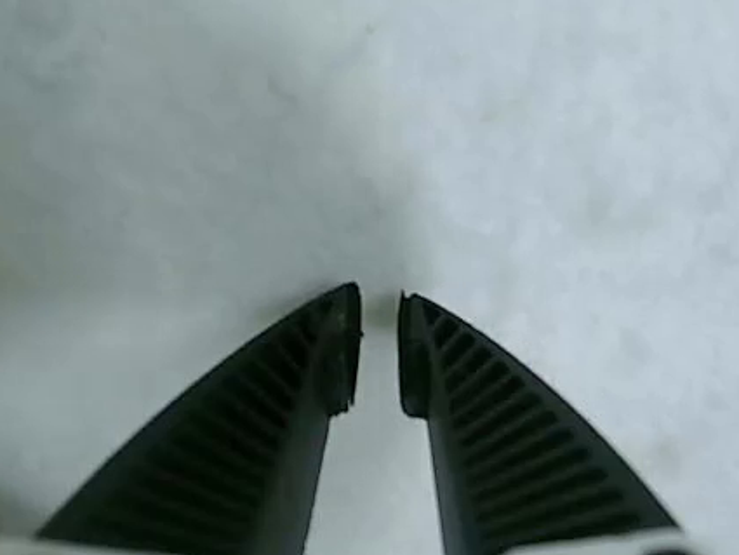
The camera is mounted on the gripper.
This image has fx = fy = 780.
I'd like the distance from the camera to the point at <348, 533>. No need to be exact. Approximately 16 centimeters.
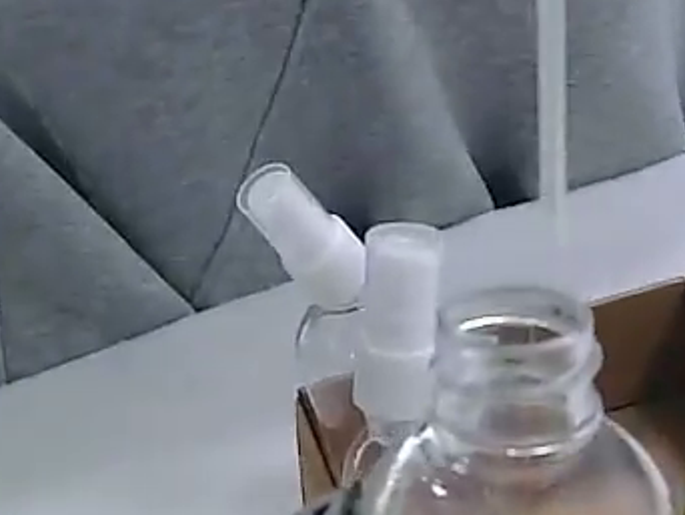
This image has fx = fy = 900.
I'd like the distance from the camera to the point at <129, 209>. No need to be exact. Approximately 47 centimeters.
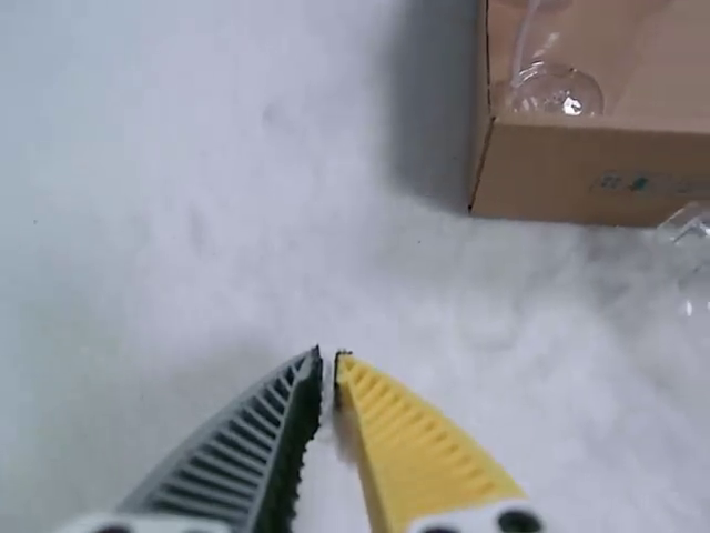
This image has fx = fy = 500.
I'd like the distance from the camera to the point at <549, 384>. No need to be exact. Approximately 16 centimeters.
